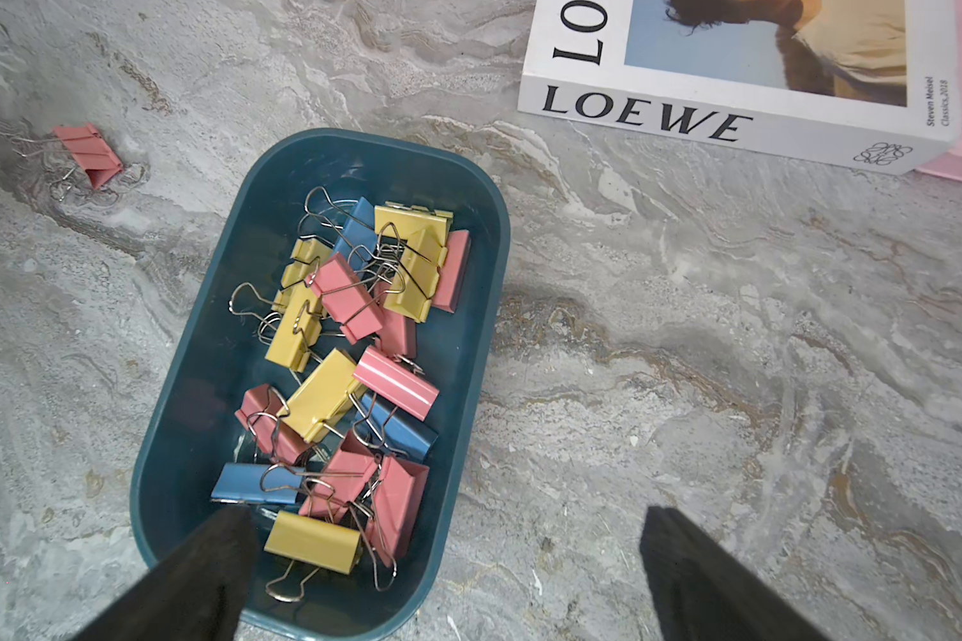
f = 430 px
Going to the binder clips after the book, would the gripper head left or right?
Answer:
Left
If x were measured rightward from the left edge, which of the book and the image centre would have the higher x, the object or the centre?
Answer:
The object
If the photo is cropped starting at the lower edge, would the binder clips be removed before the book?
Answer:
Yes
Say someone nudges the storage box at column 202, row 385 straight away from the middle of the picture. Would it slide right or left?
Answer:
Left
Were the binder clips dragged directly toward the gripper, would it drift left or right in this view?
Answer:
Right
